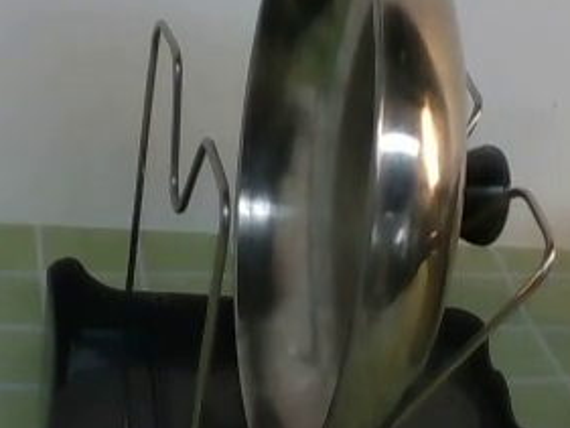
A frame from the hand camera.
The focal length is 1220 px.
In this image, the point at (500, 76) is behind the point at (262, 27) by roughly 13.4 cm.
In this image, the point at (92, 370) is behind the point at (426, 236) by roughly 18.5 cm.
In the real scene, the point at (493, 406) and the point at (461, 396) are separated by 1.7 cm, point to point.
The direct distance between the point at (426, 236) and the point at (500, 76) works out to 29.2 cm.
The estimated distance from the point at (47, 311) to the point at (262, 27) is 16.7 cm.
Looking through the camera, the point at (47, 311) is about 56.8 cm away.
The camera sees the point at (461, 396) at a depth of 59.4 cm.
